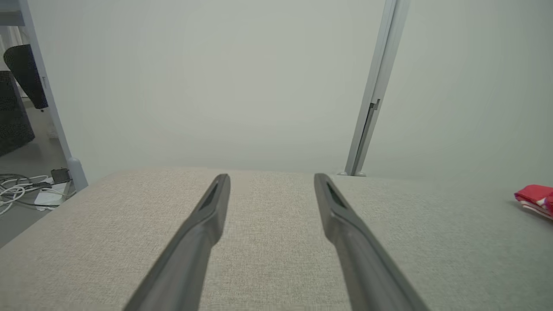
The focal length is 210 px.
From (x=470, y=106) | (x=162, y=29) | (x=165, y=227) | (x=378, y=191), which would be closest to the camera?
(x=165, y=227)

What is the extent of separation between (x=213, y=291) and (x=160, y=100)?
534 millimetres

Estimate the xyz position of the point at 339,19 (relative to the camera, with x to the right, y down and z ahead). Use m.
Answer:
(0.164, -0.328, 0.524)

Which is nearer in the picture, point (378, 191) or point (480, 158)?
point (378, 191)

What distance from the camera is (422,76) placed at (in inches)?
24.06

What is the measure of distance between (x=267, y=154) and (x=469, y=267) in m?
0.531

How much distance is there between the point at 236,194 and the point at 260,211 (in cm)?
6.3

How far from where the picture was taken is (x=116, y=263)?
0.751 feet

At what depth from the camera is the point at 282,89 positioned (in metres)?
0.603

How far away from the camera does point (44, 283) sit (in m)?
0.201

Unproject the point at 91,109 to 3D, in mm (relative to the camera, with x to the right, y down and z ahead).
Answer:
(-501, -114, 571)

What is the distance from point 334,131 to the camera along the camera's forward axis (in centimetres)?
67.5

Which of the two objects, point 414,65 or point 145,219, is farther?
point 414,65

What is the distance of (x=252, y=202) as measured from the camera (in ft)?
1.123

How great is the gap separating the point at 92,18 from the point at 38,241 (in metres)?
0.501

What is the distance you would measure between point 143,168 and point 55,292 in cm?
29.3

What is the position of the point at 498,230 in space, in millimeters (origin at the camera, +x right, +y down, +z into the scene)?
(349, 124, 312)

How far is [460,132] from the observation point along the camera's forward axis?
0.686 m

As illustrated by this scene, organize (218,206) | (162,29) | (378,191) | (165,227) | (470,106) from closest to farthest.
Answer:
1. (218,206)
2. (165,227)
3. (378,191)
4. (162,29)
5. (470,106)

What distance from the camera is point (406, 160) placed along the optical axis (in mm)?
730

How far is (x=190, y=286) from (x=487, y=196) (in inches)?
23.24

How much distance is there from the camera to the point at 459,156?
0.723 metres

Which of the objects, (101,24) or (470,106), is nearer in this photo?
(101,24)
